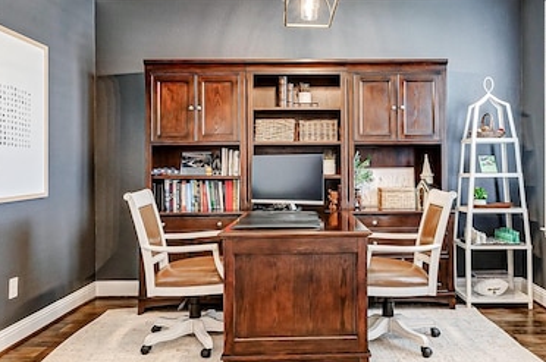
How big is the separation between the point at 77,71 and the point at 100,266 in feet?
5.42

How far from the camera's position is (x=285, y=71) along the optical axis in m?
3.98

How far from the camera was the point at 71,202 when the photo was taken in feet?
13.5

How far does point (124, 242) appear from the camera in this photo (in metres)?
4.51

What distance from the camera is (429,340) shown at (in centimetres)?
307

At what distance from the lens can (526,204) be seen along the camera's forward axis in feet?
13.3

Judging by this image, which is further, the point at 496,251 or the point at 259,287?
the point at 496,251

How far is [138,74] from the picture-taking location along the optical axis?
14.7ft

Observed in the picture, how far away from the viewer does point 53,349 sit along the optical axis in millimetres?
3253

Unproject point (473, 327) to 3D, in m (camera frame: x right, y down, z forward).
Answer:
(1.37, 1.00, 3.35)

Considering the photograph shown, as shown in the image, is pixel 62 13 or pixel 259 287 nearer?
pixel 259 287

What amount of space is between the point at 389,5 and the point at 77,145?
2.86m

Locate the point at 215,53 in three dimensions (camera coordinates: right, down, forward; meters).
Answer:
(-0.49, -1.11, 4.43)

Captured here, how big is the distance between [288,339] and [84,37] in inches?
122

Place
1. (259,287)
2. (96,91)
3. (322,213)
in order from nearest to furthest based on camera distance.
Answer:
(259,287) < (322,213) < (96,91)

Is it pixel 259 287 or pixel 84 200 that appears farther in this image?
pixel 84 200

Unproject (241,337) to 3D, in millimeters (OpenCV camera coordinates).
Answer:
(-154, 803, 2626)

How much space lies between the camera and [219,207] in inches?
163

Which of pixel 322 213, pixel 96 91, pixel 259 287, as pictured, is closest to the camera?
pixel 259 287

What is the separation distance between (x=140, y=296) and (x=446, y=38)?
331 centimetres

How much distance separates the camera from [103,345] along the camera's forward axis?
327 centimetres

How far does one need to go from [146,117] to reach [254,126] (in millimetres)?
849

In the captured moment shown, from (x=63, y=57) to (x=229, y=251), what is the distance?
233cm
